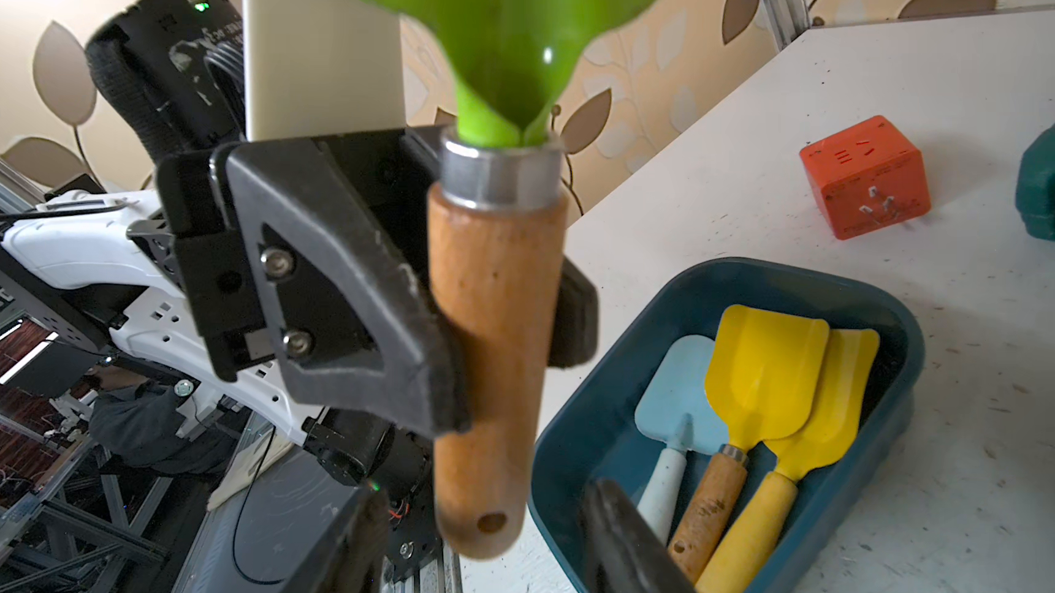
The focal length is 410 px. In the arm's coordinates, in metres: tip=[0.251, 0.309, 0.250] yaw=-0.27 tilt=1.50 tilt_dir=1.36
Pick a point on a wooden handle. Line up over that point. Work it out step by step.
Wooden handle: pixel (709, 509)
Where the gripper would land: (478, 510)
Gap right in the picture ≈ 0.019 m
Gap up in the picture ≈ 0.093 m
Picture right, in the arm's axes = (cos(yaw), sin(yaw)) = (cos(-0.27), sin(-0.27)) = (0.964, -0.267)
Picture up, in the arm's axes = (-sin(yaw), cos(yaw)) = (0.267, 0.964)
Move = gap right · picture right + gap up · picture up = 0.019 · (0.964, -0.267) + 0.093 · (0.267, 0.964) = (0.043, 0.085) m
New position = tip + move = (0.251, 0.309) + (0.043, 0.085) = (0.294, 0.394) m
Length of the move = √(0.043² + 0.085²) = 0.095 m
Lined up before moving (within 0.02 m)? 0.095 ≥ 0.02, so no
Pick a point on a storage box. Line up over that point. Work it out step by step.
Storage box: pixel (591, 443)
Where the gripper would land: (478, 510)
Gap right in the picture ≈ -0.044 m (as if seen from straight overhead; perspective puts the point's pixel right of the landing spot)
Gap up in the picture ≈ 0.168 m
Picture right, in the arm's axes = (cos(yaw), sin(yaw)) = (cos(-0.27), sin(-0.27)) = (0.964, -0.267)
Picture up, in the arm's axes = (-sin(yaw), cos(yaw)) = (0.267, 0.964)
Move = gap right · picture right + gap up · picture up = -0.044 · (0.964, -0.267) + 0.168 · (0.267, 0.964) = (0.002, 0.174) m
New position = tip + move = (0.251, 0.309) + (0.002, 0.174) = (0.253, 0.483) m
Length of the move = √(0.002² + 0.174²) = 0.174 m
Lined up before moving (within 0.02 m)? 0.174 ≥ 0.02, so no
